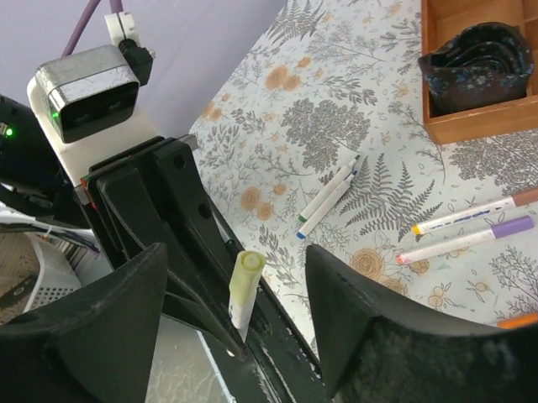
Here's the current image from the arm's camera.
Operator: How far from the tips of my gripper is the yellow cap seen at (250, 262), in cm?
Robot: 0.9 centimetres
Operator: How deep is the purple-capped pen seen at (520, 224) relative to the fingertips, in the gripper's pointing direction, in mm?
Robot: 114 millimetres
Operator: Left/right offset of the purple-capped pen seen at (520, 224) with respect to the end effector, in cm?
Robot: right by 25.6 centimetres
